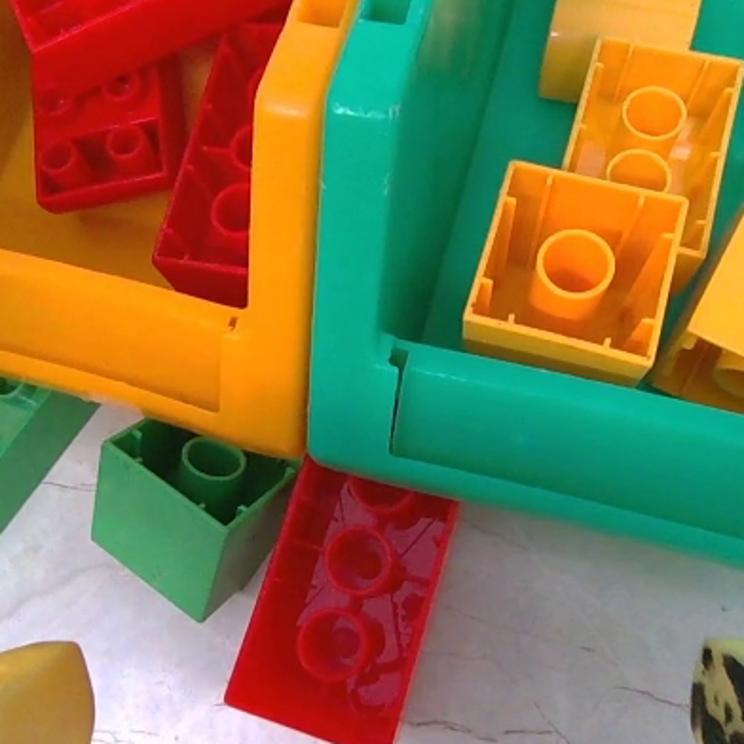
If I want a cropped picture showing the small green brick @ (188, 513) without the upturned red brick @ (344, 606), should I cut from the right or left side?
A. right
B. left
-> A
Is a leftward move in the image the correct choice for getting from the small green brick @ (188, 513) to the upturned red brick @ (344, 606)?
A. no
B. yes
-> A
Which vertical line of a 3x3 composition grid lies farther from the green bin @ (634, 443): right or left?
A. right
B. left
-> B
